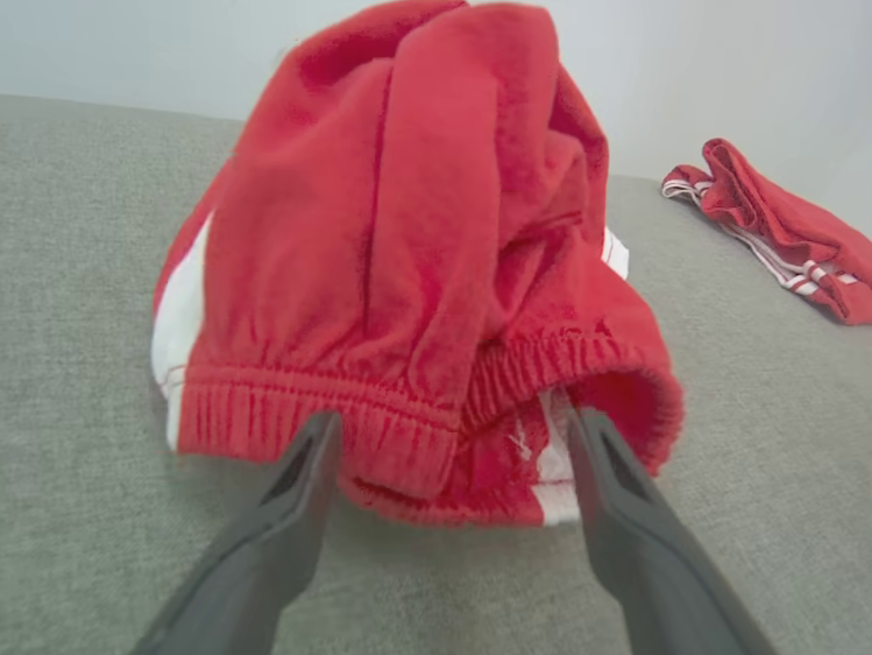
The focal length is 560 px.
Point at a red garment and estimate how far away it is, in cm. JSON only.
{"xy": [413, 305], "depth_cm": 11.2}
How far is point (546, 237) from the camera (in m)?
0.150
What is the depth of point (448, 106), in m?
0.116
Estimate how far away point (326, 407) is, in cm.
11.1
